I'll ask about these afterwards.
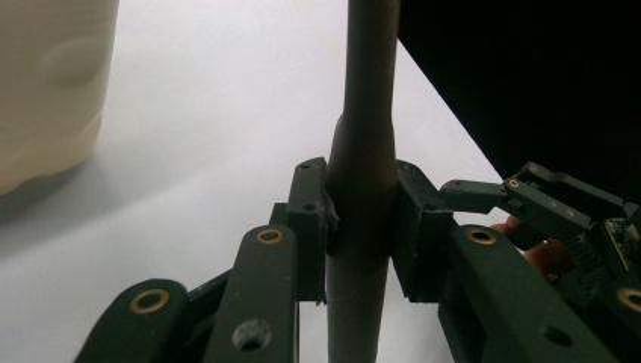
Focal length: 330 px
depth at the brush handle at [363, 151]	0.083 m.
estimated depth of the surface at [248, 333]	0.050 m.
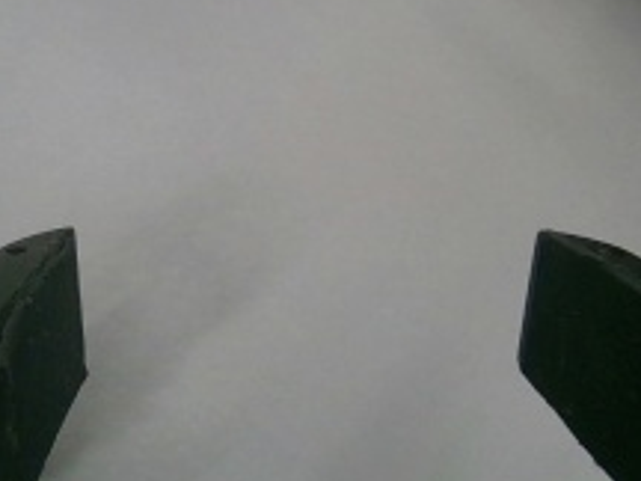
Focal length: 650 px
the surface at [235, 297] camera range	0.152 m.
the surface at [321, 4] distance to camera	0.205 m.
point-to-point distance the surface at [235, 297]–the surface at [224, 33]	0.077 m.
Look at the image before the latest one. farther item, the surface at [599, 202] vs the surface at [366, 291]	The surface at [599, 202].
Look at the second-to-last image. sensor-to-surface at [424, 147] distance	0.352 m.
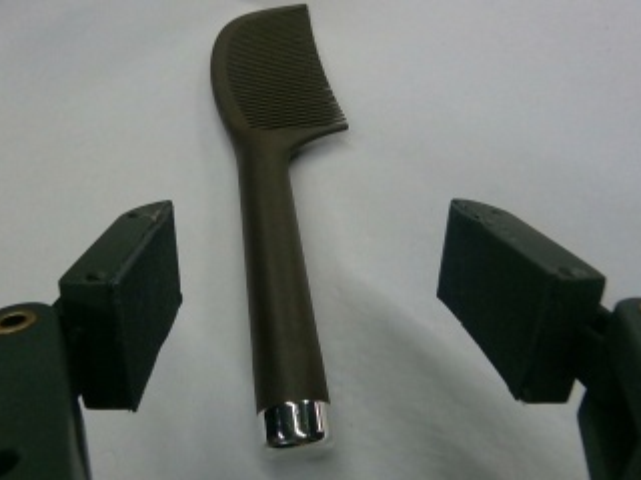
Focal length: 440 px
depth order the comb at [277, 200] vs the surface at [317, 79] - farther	The surface at [317, 79].
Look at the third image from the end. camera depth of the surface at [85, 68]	0.101 m.
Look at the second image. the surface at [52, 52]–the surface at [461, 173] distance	0.125 m.
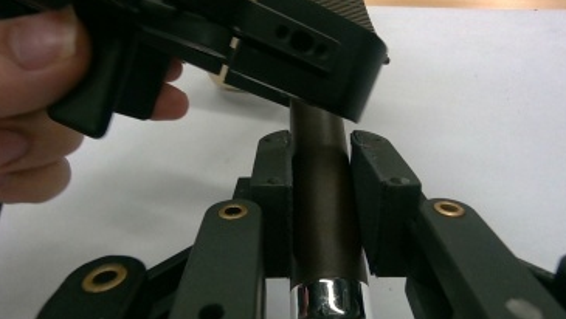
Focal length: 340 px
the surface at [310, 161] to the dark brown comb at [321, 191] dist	0.010 m.
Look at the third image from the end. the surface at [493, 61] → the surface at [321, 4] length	0.070 m.
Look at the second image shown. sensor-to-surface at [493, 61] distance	0.239 m.
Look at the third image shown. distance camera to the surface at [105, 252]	0.076 m.
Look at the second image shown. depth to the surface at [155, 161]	0.154 m.
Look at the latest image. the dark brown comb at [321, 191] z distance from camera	0.089 m.
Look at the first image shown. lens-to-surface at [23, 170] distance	0.127 m.
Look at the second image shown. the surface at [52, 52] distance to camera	0.150 m.
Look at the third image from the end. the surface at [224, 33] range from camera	0.180 m.
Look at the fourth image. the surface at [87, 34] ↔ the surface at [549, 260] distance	0.208 m.
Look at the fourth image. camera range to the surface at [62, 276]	0.199 m.
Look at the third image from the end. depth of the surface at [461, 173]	0.208 m.
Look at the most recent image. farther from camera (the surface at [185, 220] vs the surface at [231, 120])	The surface at [231, 120].
